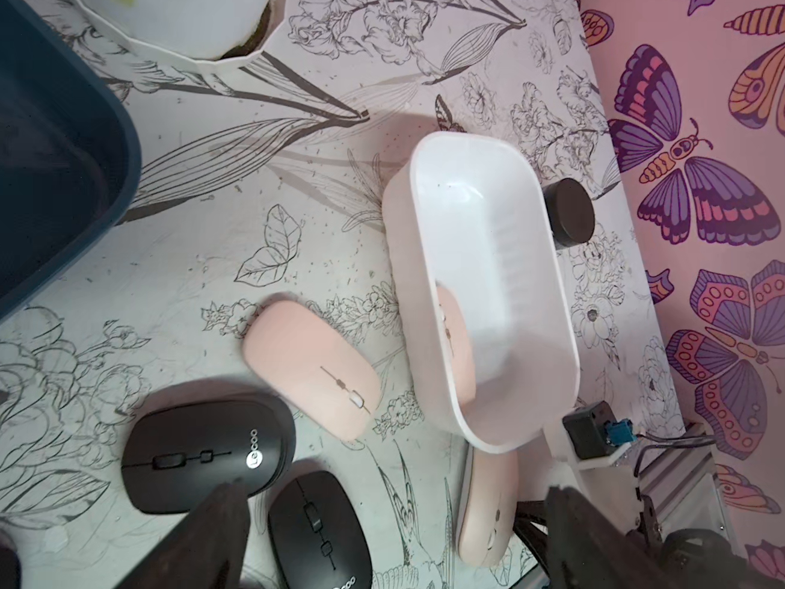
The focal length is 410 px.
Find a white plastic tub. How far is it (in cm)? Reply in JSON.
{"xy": [464, 212], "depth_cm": 42.4}
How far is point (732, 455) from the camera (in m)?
0.60
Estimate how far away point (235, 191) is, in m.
0.30
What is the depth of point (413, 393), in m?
0.35
